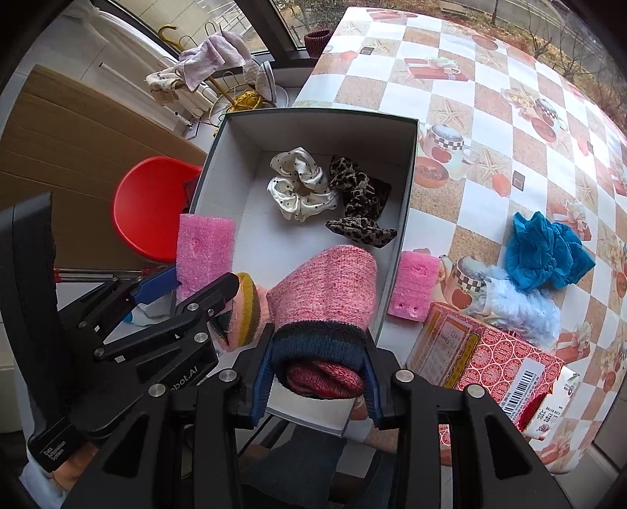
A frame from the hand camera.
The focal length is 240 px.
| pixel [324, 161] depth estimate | 28.6cm |
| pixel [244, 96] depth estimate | 86.3cm |
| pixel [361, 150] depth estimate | 25.1cm |
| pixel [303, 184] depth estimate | 26.6cm |
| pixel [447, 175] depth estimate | 24.8cm |
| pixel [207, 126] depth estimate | 105.2cm |
